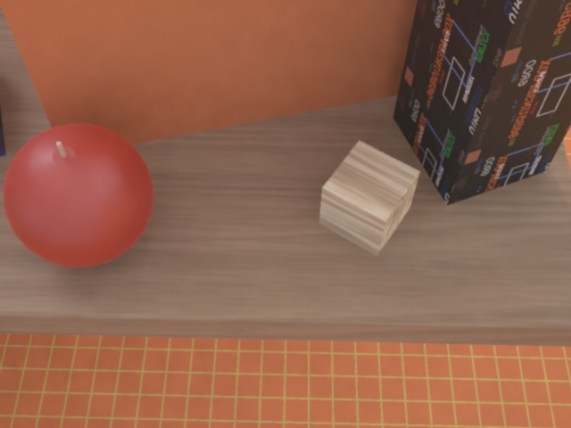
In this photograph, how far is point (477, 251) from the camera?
427mm

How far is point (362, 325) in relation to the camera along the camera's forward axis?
40.4cm

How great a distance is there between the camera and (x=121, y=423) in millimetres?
1153

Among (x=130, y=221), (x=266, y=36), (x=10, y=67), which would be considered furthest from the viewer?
(x=10, y=67)

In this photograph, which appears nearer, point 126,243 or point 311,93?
point 126,243

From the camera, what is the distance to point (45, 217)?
364 millimetres

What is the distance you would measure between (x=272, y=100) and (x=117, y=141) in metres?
0.117

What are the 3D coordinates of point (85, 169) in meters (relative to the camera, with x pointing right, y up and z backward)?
(-0.102, 0.022, -0.367)

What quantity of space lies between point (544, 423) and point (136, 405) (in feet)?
2.166

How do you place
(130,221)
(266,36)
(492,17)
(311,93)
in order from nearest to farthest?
(492,17)
(130,221)
(266,36)
(311,93)

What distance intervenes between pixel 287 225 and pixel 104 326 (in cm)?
12.2

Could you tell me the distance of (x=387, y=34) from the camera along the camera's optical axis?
439 millimetres

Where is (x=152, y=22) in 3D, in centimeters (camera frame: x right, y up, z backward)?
(-7.2, 10.3, -38.7)

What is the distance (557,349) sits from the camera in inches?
48.34

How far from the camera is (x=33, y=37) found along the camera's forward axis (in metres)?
0.376

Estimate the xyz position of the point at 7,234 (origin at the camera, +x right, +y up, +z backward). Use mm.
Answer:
(-166, -13, -430)

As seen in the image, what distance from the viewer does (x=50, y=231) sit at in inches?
14.42

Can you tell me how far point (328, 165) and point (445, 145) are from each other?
78 millimetres

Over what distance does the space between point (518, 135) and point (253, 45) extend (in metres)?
0.159

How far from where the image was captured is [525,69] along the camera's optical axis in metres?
0.351

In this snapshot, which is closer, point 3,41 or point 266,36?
point 266,36

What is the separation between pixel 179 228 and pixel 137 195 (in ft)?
0.183
